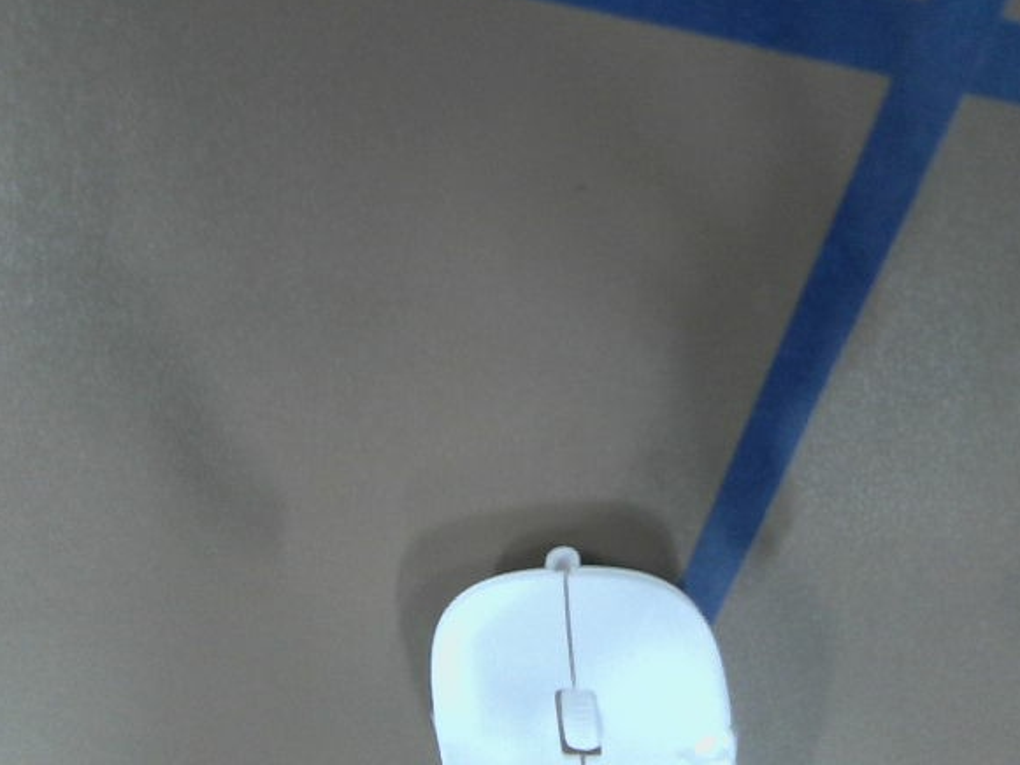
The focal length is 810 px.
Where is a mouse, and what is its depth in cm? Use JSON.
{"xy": [564, 660], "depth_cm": 14.6}
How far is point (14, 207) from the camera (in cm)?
12.2
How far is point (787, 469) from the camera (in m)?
0.143
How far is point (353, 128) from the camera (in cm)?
11.4
